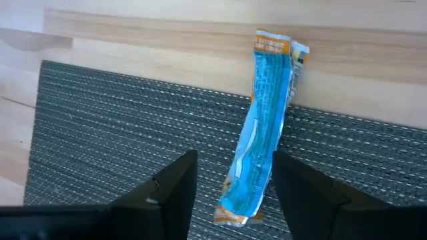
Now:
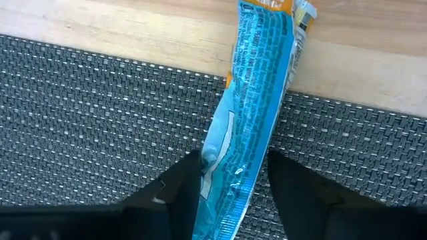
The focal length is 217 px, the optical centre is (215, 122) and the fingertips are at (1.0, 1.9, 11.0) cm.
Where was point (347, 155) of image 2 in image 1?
[352, 155]
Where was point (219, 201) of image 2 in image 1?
[248, 176]
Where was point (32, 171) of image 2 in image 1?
[125, 163]
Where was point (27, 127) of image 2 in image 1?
[124, 133]
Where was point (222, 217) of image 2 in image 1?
[251, 187]
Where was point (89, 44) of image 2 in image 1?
[169, 78]
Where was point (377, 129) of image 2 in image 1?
[375, 135]
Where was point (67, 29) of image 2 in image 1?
[155, 68]
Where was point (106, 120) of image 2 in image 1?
[177, 128]
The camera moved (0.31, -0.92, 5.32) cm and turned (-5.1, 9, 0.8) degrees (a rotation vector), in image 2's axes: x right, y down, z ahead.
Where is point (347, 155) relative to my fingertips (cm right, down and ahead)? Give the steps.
Match in image 1: (352, 155)
Lens distortion: small
Corrected for the turn = (352, 155) rotated by (5.1, -9, -0.8) degrees = (308, 132)
Disparity in x = 308 - 347 = -39 px
Pixels from centre = 308 - 215 = 93 px
Depth = (focal length · move right - pixels from centre · move ahead) / disparity = (217 · 0.31 - 93 · 5.32) / (-39) = (67.27 - 494.76) / (-39) = -427.49 / (-39) = 11.0 cm
Right of the camera = (x - centre x) · depth / focal length = (347 - 215) · 11.0 / 217 = 6.7 cm
Down from the camera = (y - centre y) · depth / focal length = (155 - 122) · 11.0 / 217 = 1.7 cm
From the fingertips = (right, down, depth) - fingertips = (6.7, 1.7, 11.0) - (1.0, 1.9, 11.0) = (5.7, -0.2, 0.0) cm
Between the fingers? no
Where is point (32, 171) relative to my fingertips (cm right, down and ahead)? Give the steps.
Match in image 1: (125, 163)
Lens distortion: small
Corrected for the turn = (125, 163) rotated by (5.1, -9, -0.8) degrees = (84, 147)
Disparity in x = 84 - 32 = 52 px
Pixels from centre = 84 - 215 = -131 px
Depth = (focal length · move right - pixels from centre · move ahead) / disparity = (217 · 0.31 - (-131) · 5.32) / 52 = (67.27 - (-696.92)) / 52 = 764.19 / 52 = 14.7 cm
Right of the camera ≈ -12.6 cm
Down from the camera ≈ 3.4 cm
From the fingertips = (right, down, depth) - fingertips = (-12.6, 3.4, 14.7) - (1.0, 1.9, 11.0) = (-13.6, 1.5, 3.7) cm
Between the fingers? no
